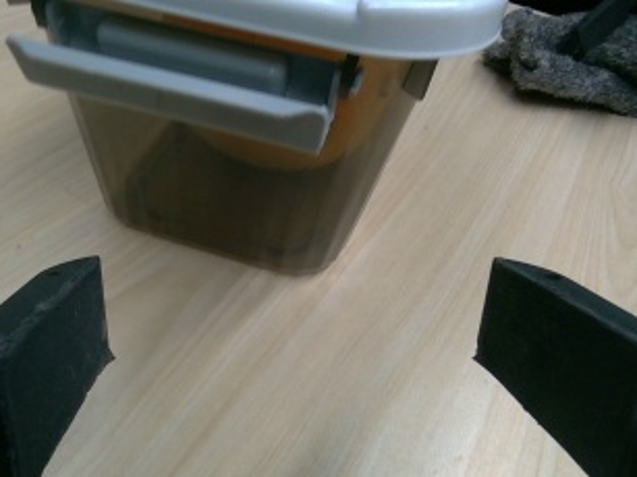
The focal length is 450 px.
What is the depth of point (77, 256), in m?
0.22
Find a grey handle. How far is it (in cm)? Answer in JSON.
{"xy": [285, 121], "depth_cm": 11.3}
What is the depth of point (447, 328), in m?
0.21
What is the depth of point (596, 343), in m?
0.07
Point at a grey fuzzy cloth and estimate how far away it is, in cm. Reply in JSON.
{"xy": [621, 77], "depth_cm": 34.3}
